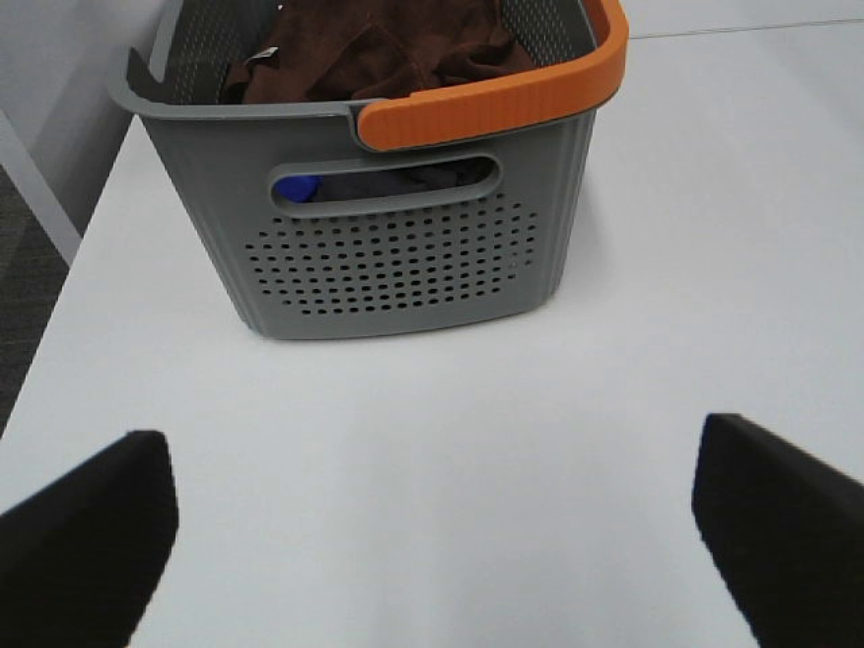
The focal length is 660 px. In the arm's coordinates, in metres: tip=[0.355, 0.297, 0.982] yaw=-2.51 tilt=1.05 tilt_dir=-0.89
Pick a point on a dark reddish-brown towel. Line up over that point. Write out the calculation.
Dark reddish-brown towel: pixel (393, 46)
Where the gripper would land: below the picture
Error right in the picture ≈ -0.034 m
Error up in the picture ≈ 0.397 m
Picture right, in the arm's axes = (cos(yaw), sin(yaw)) = (cos(-2.51), sin(-2.51)) = (-0.807, -0.590)
Picture up, in the arm's axes = (-sin(yaw), cos(yaw)) = (0.590, -0.807)
Move = error right · picture right + error up · picture up = -0.034 · (-0.807, -0.590) + 0.397 · (0.590, -0.807) = (0.262, -0.300) m
New position = tip + move = (0.355, 0.297) + (0.262, -0.300) = (0.617, -0.003) m
Length of the move = √(0.262² + (-0.300)²) = 0.398 m
Lined up to begin with (within 0.02 m)? 0.398 ≥ 0.02, so no
